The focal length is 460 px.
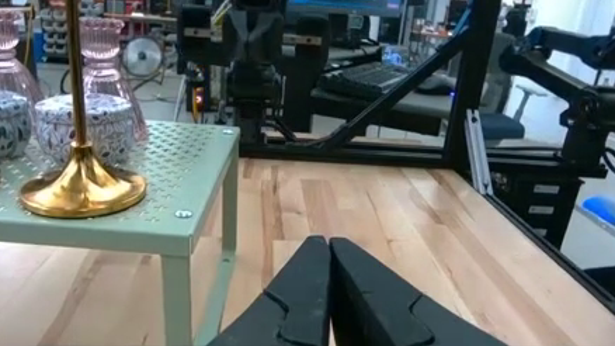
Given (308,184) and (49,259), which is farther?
(308,184)

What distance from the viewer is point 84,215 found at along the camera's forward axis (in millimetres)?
209

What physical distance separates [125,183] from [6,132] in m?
0.10

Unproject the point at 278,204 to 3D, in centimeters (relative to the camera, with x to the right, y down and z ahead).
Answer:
(-3.4, 3.7, 53.5)

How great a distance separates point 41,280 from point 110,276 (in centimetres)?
5.5

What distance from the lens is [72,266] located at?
0.38 meters

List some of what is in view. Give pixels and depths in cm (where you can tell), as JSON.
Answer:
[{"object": "patterned pots", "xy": [94, 128]}, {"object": "gold bases", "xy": [83, 186], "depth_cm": 22.0}]

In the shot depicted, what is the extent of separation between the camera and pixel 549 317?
1.296 ft

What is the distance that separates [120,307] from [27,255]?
119 mm

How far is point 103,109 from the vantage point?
0.27 m

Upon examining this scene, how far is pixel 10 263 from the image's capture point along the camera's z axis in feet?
1.24

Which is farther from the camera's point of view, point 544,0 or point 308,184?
point 544,0

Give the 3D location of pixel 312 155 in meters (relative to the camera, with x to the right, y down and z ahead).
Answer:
(0.006, -0.025, 0.660)

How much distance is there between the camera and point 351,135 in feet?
2.28

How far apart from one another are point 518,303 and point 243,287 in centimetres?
24.4

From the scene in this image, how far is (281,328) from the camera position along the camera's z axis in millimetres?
63

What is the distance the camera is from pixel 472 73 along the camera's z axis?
28.24 inches
